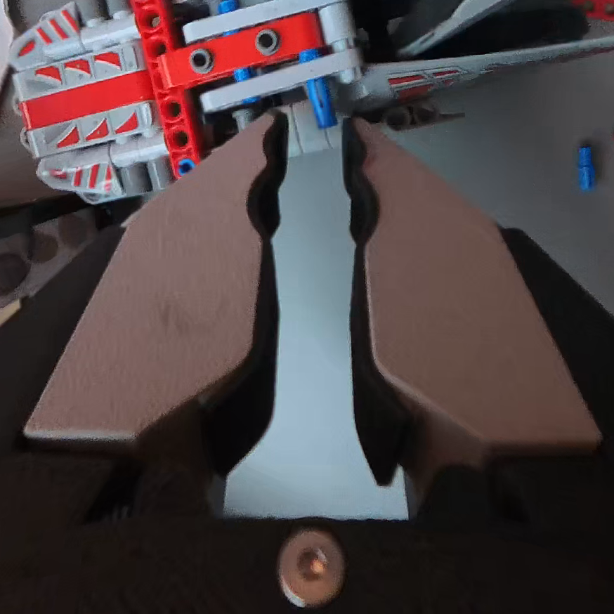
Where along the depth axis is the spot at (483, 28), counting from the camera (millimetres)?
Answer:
Approx. 132 millimetres.
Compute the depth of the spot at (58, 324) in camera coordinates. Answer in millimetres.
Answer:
Approx. 81 millimetres.
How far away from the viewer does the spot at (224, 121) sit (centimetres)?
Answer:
Approx. 13.9 centimetres.
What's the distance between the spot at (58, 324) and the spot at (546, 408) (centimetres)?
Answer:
Approx. 6.4 centimetres.
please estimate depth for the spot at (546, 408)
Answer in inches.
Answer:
Approx. 2.8 inches.
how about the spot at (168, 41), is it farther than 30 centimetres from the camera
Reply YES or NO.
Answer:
NO.
